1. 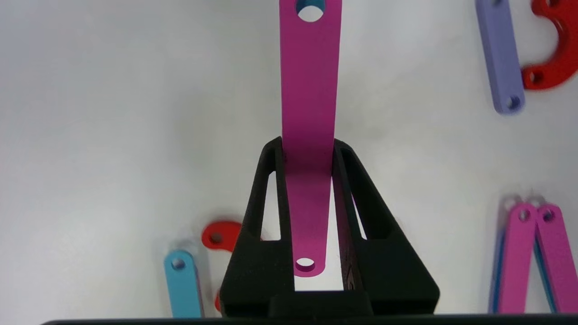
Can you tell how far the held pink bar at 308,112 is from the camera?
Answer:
11.3cm.
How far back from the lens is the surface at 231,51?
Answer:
19.2cm.
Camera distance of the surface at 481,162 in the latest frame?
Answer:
21.5cm.
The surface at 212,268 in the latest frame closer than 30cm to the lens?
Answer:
Yep.
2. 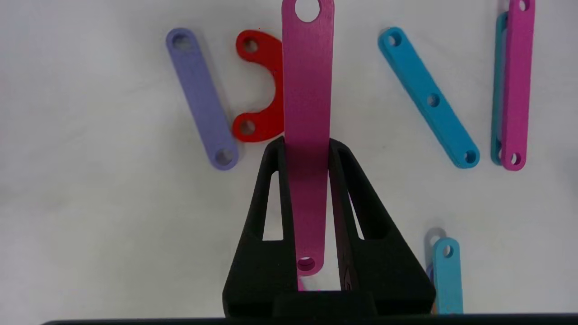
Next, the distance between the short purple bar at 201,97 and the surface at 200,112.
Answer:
0.9cm.
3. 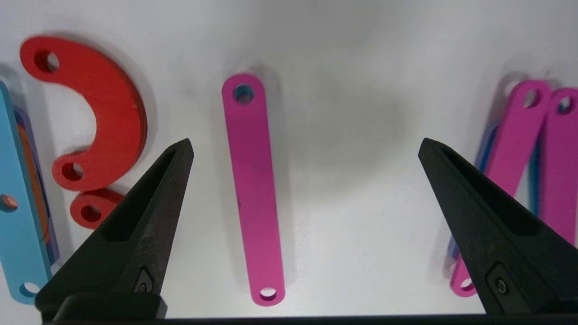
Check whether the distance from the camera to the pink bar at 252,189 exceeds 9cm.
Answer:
Yep.
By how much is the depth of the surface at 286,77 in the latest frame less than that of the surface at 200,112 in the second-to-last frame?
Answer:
3.4cm.
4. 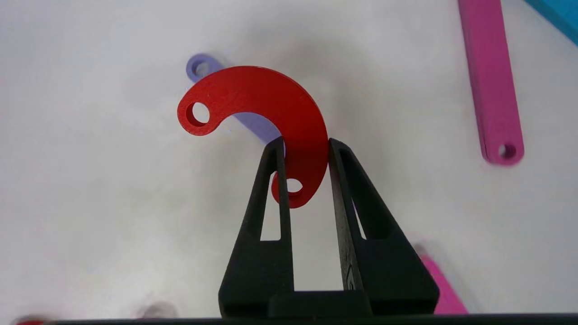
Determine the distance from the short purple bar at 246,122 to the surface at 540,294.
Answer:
19.3cm.
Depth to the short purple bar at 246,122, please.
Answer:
17.4cm.
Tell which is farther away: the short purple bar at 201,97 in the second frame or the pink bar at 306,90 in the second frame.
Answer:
The short purple bar.
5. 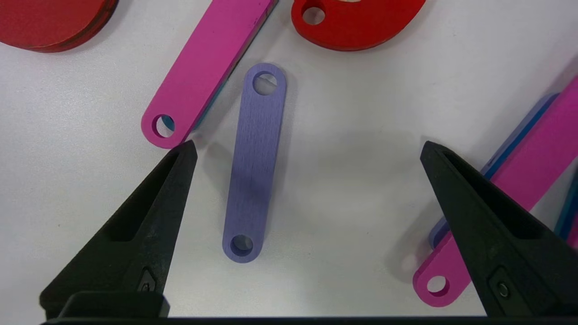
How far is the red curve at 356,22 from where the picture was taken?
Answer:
11.9cm.
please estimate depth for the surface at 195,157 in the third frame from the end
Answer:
15.1cm.
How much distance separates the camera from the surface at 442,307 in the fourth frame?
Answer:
15.8cm.
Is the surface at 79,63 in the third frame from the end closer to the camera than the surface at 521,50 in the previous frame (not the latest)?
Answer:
Yep.
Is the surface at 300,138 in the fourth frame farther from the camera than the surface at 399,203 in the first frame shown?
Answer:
Nope.
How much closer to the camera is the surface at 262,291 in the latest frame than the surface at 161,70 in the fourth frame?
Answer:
4.1cm.
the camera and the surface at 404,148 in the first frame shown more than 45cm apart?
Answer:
Nope.
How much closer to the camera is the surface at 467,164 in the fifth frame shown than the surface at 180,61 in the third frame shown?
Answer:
3.7cm.
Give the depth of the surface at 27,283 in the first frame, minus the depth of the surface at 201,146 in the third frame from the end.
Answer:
6.0cm.
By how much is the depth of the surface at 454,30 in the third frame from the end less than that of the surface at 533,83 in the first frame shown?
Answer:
6.3cm.
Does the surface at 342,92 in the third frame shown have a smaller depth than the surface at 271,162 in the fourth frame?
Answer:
Nope.
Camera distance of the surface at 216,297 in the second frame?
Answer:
18.6cm.
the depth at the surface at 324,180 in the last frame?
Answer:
13.4cm.
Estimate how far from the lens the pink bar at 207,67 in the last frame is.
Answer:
11.8cm.
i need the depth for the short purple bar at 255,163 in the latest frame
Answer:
12.6cm.
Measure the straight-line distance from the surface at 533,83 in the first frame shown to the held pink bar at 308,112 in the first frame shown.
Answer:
19.4cm.
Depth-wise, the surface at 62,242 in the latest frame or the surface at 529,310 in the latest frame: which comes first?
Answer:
The surface at 529,310 in the latest frame.
